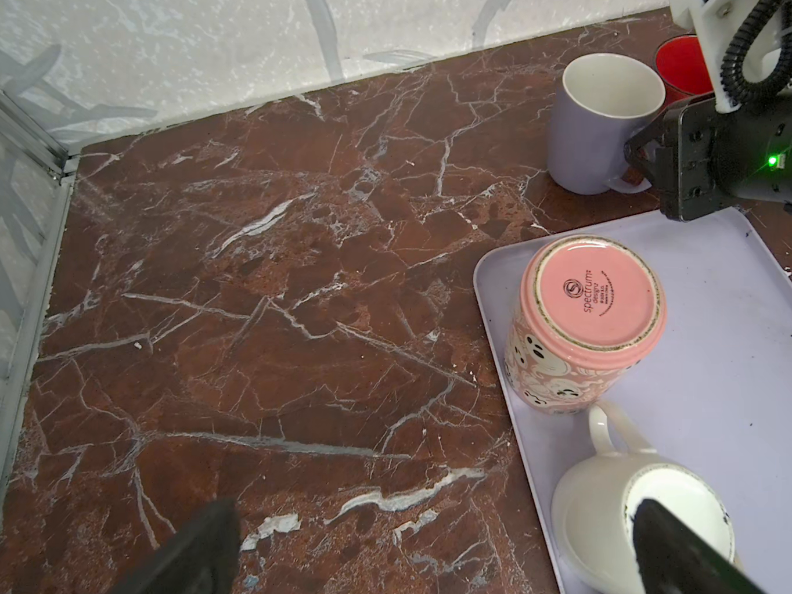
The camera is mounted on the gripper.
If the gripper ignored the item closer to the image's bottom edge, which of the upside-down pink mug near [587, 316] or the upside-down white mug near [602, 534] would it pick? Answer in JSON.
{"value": "the upside-down pink mug"}
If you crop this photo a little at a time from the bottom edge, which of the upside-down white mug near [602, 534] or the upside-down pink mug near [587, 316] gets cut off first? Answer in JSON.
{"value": "the upside-down white mug"}
